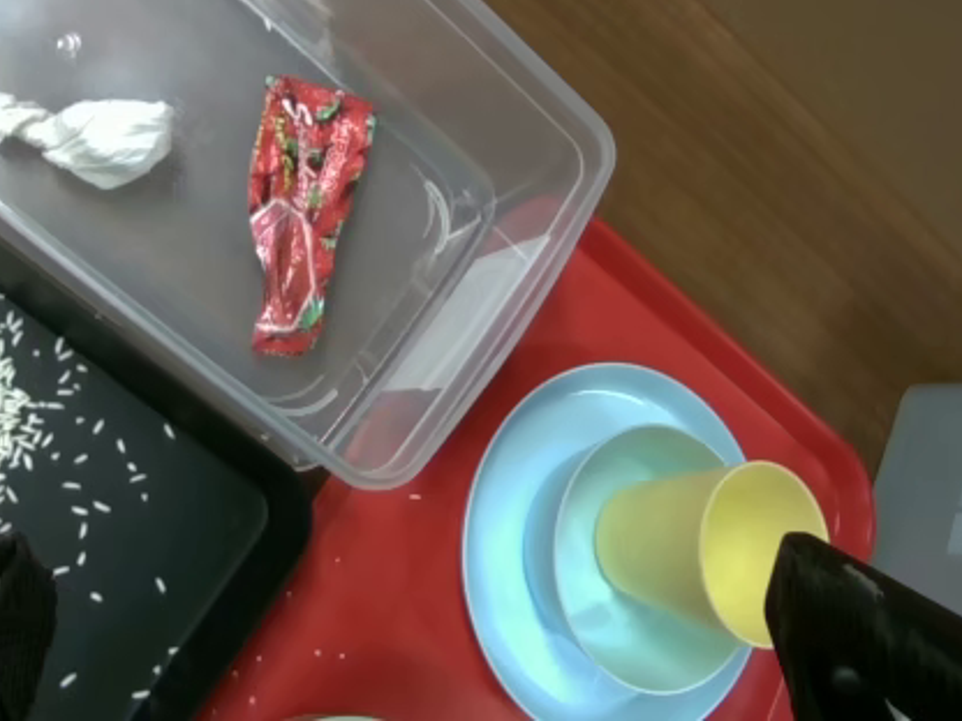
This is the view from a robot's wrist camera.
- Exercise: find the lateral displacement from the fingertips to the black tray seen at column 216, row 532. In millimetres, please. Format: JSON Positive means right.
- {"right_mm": -83}
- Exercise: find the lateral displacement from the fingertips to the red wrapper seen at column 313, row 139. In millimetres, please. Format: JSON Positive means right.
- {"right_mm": -47}
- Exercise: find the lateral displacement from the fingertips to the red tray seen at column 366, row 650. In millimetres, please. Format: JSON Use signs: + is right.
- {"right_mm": -20}
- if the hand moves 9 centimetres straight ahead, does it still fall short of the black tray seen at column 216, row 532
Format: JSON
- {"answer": true}
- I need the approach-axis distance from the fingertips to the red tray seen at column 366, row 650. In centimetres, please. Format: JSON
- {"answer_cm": 16.1}
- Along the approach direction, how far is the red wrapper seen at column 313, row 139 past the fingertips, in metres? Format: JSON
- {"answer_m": 0.286}
